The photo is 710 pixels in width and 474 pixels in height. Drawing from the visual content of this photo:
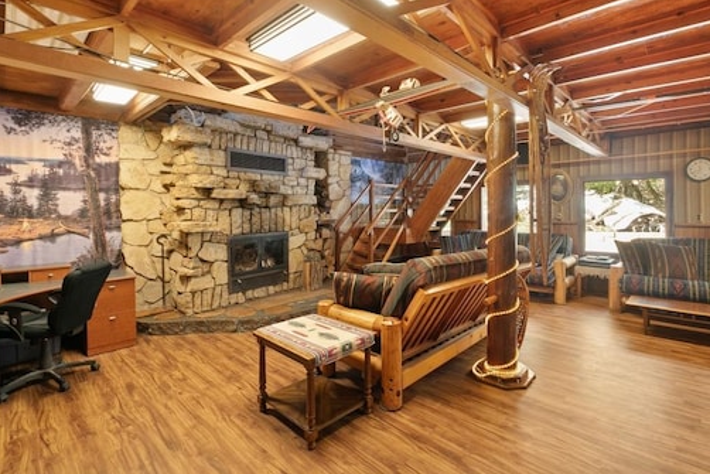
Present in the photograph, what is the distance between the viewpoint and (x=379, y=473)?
81.4 inches

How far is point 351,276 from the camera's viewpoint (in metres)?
3.19

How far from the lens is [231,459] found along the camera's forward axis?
7.47ft

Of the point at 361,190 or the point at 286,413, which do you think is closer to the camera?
the point at 286,413

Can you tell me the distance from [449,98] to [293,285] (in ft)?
12.4

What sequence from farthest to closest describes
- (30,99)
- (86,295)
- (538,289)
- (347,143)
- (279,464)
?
(347,143)
(538,289)
(30,99)
(86,295)
(279,464)

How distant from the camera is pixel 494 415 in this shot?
2549 mm

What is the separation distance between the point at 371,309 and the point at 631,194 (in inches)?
239

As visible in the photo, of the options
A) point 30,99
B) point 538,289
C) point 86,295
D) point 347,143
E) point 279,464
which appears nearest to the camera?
point 279,464

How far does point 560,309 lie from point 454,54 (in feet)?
15.1

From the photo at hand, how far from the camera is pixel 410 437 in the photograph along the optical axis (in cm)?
236

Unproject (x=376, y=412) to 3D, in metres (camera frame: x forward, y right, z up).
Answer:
(2.69, 0.18, -1.31)

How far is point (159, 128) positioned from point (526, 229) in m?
7.18

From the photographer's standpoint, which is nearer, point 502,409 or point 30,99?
point 502,409

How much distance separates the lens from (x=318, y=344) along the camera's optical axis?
244cm

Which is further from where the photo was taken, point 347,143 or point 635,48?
point 347,143

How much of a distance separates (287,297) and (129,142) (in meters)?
2.94

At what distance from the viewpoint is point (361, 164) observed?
8.11 metres

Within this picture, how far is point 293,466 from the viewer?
2.18m

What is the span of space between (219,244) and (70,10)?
3080 mm

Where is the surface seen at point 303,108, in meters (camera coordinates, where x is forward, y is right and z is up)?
(4.05, -0.54, 1.42)

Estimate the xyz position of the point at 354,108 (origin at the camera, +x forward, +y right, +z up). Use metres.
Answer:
(3.90, 0.02, 1.39)

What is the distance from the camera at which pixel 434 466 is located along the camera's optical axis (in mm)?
2085
